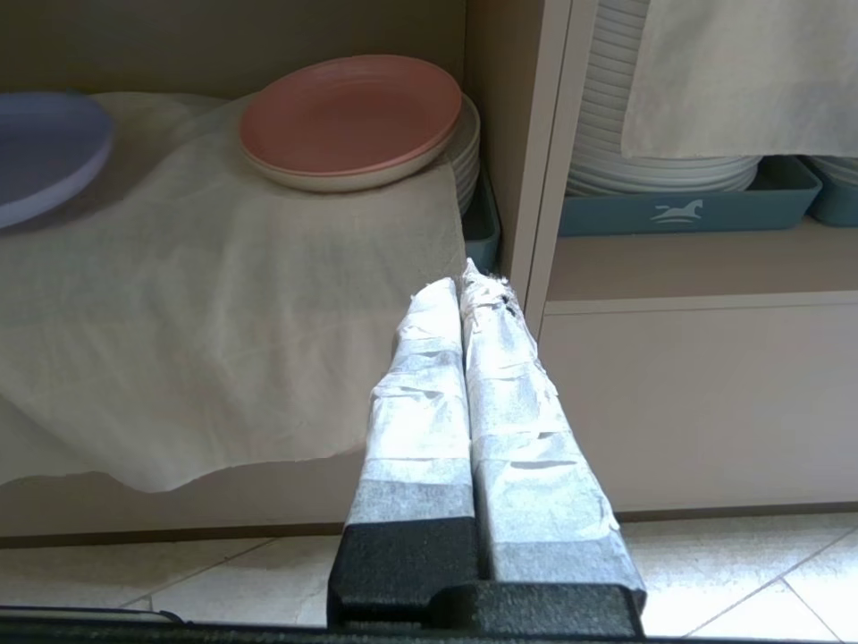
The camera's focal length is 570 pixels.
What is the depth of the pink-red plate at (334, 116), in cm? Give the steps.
Real size ≈ 19.1 cm
Edges: (243, 119), (460, 112)
Apparent size = √((460 - 243)² + (119 - 112)²) = 217 px
Distance = focal length · real size / apparent size = 570 · 19.1 / 217 = 50.2 cm
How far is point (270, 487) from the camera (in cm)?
64.1
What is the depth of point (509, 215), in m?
0.43
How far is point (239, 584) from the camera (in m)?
0.70
